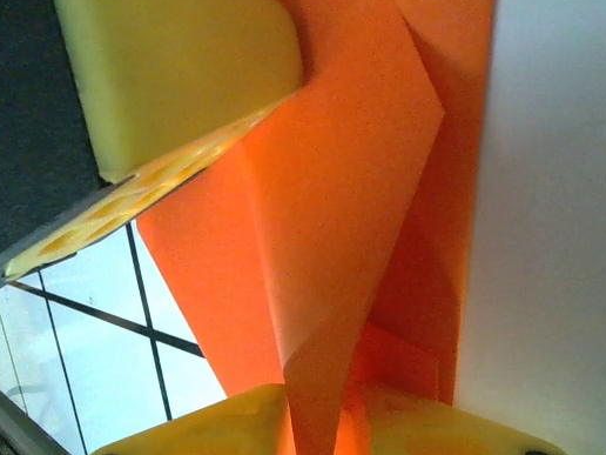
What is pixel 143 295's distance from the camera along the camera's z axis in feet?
0.496

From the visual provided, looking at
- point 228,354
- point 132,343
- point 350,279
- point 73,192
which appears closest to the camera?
point 73,192

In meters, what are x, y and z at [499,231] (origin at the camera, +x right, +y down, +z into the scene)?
(0.029, 0.001, 0.068)

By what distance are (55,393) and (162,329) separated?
0.479 feet

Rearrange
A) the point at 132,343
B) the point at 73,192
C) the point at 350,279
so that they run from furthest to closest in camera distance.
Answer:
the point at 132,343 > the point at 350,279 > the point at 73,192

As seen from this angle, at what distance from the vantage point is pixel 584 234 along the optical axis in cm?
6.1

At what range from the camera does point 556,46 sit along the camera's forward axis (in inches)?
2.29

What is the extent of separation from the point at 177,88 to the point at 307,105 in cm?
2.5

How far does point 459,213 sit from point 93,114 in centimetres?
5.3

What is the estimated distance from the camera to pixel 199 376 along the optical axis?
0.456ft

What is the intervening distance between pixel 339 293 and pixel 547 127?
0.043 m

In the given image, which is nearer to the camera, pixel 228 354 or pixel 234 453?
pixel 234 453

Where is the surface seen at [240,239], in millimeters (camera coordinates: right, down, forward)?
(-14, 3, 106)

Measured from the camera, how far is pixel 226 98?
0.227 feet

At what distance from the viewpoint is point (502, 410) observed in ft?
0.244

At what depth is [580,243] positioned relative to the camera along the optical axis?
61 millimetres

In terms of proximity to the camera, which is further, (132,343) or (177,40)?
(132,343)

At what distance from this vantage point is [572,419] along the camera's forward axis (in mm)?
67

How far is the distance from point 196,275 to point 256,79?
0.063 m

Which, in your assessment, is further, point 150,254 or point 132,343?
point 132,343

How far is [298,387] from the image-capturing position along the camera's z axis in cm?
8.7

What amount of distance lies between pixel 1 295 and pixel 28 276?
6.7 centimetres

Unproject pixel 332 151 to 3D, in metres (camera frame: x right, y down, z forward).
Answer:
(0.005, -0.013, 0.080)
